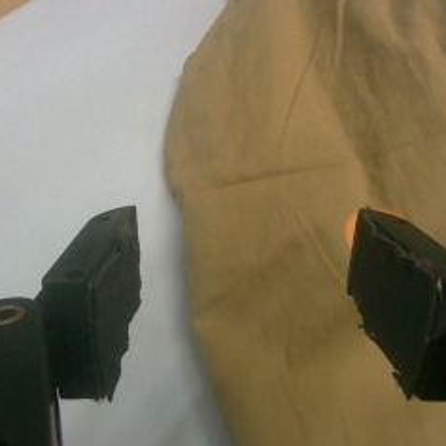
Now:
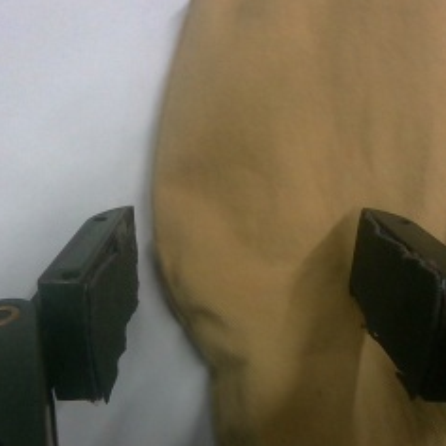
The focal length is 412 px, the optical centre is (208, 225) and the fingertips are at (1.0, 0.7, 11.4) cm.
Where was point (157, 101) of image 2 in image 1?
[169, 110]
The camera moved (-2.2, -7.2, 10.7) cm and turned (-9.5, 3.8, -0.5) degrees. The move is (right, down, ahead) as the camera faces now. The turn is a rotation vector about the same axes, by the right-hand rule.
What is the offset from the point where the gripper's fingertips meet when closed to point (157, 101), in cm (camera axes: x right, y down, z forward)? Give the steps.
Match in image 1: (169, 110)
Lens distortion: small
With the camera's turn undone = (169, 110) rotated by (9.5, -3.8, 0.5) degrees = (139, 30)
Shift in y = 30 - 101 = -71 px
Pixels from centre = 30 - 225 = -195 px
Depth = (focal length * move down - pixels from centre * move ahead) / shift = (412 * (-7.2) - (-195) * 10.7) / (-71) = (-2966.4 - (-2086.5)) / (-71) = -879.9 / (-71) = 12.4 cm
Right of the camera = (x - centre x) * depth / focal length = (157 - 208) * 12.4 / 412 = -1.5 cm
Down from the camera = (y - centre y) * depth / focal length = (101 - 225) * 12.4 / 412 = -3.7 cm
From the fingertips = (right, down, depth) - fingertips = (-1.5, -3.7, 12.4) - (1.0, 0.7, 11.4) = (-2.5, -4.4, 1.0) cm
Between the fingers? no
